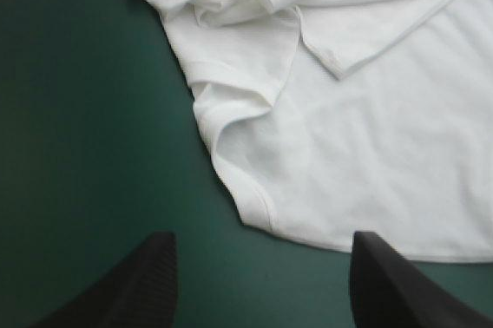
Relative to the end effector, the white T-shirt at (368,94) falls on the right.
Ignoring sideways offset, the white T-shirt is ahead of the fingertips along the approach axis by 0.269 m.
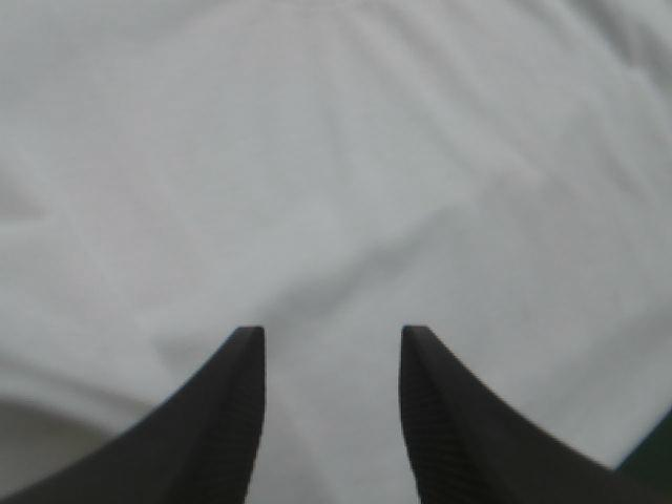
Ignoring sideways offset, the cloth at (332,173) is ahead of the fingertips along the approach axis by 0.094 m.
